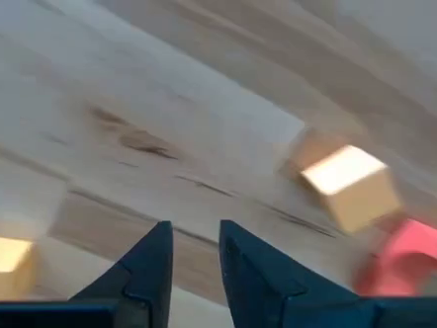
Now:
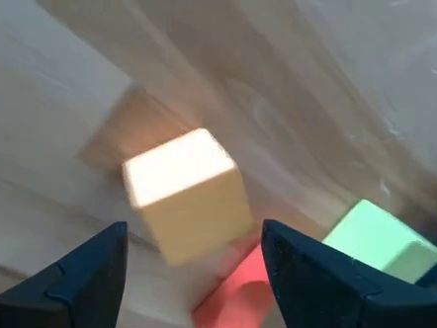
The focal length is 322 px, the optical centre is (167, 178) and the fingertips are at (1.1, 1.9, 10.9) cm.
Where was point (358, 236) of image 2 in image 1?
out of view
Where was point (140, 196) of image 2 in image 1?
[323, 188]
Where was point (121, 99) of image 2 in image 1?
[300, 136]
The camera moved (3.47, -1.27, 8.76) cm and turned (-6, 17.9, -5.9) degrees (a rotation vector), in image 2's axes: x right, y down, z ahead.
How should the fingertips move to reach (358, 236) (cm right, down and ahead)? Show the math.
In image 1: out of view, so can't triangulate
Estimated depth ≈ 15.4 cm
Right of the camera = (x - centre x) * depth / focal length = (358 - 167) * 15.4 / 322 = 9.1 cm
Down from the camera = (y - centre y) * depth / focal length = (236 - 178) * 15.4 / 322 = 2.8 cm
Offset = (right, down, depth) - fingertips = (9.1, 2.8, 15.4) - (1.1, 1.9, 10.9) = (8.0, 0.9, 4.5) cm
Between the fingers? no
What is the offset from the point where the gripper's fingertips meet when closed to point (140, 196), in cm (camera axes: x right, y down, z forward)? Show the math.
In image 1: (323, 188)
Lens distortion: small
With the camera's turn undone = (323, 188) rotated by (6, -17.9, 5.9) degrees = (212, 164)
Shift in x = 212 - 140 = 72 px
Pixels from centre = 212 - 167 = 45 px
Depth = (focal length * move right - pixels from centre * move ahead) / shift = (322 * 3.47 - 45 * 8.76) / 72 = (1117.34 - 394.2) / 72 = 723.14 / 72 = 10.0 cm
Right of the camera = (x - centre x) * depth / focal length = (140 - 167) * 10.0 / 322 = -0.8 cm
Down from the camera = (y - centre y) * depth / focal length = (196 - 178) * 10.0 / 322 = 0.6 cm
Offset = (right, down, depth) - fingertips = (-0.8, 0.6, 10.0) - (1.1, 1.9, 10.9) = (-1.9, -1.3, -0.9) cm
Between the fingers? maybe
